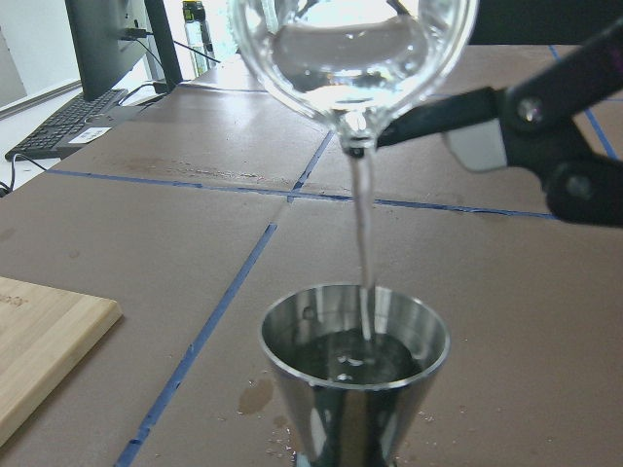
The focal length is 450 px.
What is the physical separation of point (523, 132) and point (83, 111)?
4.108 feet

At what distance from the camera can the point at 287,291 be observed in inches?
16.84

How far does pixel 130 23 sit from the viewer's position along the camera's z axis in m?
1.015

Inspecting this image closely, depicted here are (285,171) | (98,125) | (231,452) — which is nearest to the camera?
(231,452)

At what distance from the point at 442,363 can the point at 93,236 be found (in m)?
0.460

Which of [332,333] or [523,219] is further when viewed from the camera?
[523,219]

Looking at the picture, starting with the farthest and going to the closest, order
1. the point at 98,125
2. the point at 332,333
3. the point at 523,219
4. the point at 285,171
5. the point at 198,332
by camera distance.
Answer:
the point at 98,125, the point at 285,171, the point at 523,219, the point at 198,332, the point at 332,333

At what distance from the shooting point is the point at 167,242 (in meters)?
0.509

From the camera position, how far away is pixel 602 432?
29.3cm

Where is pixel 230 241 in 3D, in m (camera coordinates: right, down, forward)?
(-0.091, 0.006, 0.501)

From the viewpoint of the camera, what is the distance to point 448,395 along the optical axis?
12.77 inches

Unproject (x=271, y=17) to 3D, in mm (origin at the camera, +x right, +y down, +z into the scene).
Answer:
(-10, -54, 111)

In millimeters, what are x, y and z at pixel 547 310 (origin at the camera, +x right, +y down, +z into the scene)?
(200, 64, 384)

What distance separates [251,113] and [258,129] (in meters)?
0.088

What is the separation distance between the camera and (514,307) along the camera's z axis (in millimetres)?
390

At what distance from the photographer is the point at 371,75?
0.111m

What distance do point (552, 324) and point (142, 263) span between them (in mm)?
394

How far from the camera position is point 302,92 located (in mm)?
115

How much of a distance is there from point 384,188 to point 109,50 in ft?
2.219

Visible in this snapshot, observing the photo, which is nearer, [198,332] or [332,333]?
[332,333]

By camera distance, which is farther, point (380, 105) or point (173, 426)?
point (173, 426)

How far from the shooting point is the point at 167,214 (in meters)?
0.560

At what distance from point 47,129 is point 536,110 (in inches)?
47.43
